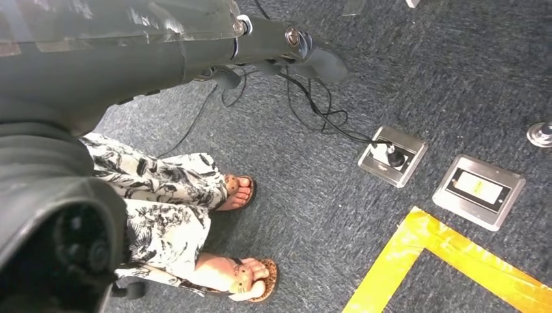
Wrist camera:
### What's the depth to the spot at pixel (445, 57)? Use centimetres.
approx. 70.1 centimetres

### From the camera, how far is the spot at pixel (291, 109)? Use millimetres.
approx. 884 millimetres

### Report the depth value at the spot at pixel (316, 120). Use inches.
approx. 32.5 inches

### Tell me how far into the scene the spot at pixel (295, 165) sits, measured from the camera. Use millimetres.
approx. 803 millimetres

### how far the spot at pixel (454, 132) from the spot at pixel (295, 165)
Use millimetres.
approx. 397 millimetres

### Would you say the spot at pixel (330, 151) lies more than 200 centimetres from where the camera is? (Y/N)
N

